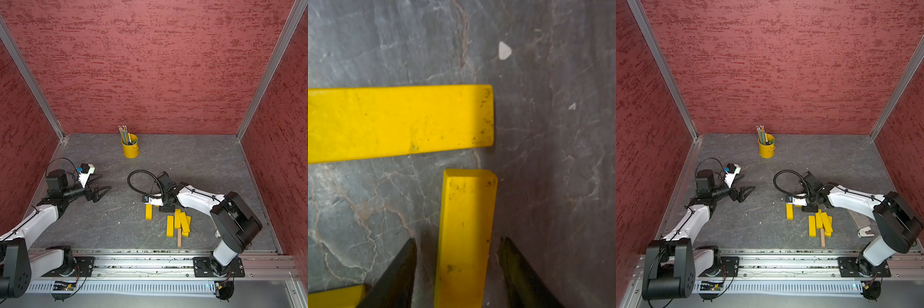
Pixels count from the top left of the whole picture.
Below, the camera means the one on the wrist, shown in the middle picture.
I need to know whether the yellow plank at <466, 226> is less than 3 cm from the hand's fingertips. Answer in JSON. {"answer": true}
